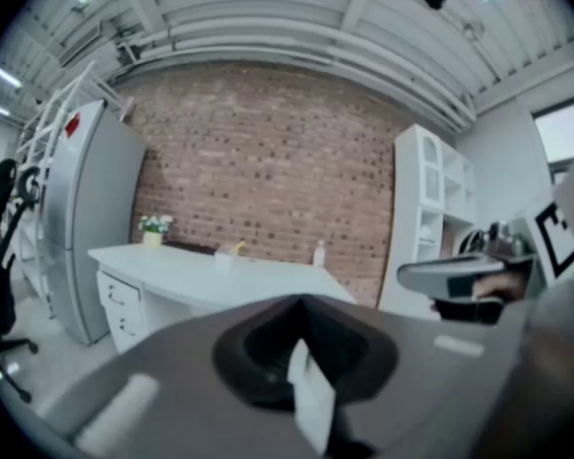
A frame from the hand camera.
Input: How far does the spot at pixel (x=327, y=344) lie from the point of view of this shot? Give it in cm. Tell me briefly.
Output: Close to 7.6 centimetres.
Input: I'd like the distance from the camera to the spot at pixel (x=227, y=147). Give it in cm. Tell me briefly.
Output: Approximately 99.7 centimetres.
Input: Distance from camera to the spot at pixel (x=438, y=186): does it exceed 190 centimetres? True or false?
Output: False
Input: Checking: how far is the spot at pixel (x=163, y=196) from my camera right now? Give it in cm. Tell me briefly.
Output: 97.4 centimetres or so.
